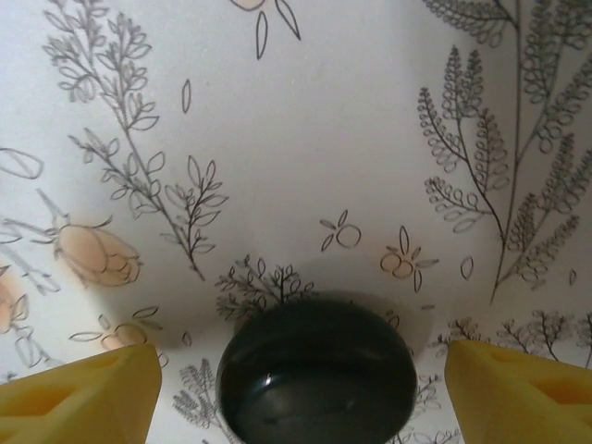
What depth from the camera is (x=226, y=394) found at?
0.273 ft

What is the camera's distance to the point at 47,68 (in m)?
0.062

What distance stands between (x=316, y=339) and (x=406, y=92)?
2.10 inches

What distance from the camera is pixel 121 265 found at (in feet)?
0.277

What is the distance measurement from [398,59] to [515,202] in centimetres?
4.1

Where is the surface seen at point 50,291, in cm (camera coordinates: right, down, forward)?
(-6.1, 1.7, 8.8)

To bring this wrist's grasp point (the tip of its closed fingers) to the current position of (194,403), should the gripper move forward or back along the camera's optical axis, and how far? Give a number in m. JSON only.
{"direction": "forward", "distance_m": 0.019}

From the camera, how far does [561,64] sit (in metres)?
0.064

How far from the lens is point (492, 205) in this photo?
0.256 feet

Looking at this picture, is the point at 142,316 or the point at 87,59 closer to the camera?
the point at 87,59

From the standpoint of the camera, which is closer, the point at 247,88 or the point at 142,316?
the point at 247,88

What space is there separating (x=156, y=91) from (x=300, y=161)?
29 mm

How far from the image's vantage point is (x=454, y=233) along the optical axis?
3.21 inches

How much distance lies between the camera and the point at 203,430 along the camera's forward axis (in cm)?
11.9

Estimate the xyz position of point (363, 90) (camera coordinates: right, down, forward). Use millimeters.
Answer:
(12, -24, 65)

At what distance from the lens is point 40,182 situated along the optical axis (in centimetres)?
7.3

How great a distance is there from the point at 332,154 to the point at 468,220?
0.113ft

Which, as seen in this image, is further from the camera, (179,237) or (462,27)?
(179,237)

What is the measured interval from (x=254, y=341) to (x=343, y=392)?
0.89 inches

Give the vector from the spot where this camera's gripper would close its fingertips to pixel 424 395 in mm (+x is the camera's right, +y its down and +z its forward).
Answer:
(38, 19, 19)

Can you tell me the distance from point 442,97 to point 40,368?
0.125 meters

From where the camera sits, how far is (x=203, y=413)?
114mm

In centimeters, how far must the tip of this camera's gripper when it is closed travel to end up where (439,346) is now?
3.9

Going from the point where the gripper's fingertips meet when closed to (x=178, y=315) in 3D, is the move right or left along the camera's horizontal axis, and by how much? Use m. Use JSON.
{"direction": "left", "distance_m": 0.032}

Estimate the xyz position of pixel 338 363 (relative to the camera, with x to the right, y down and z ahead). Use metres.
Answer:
(0.008, 0.031, 0.077)
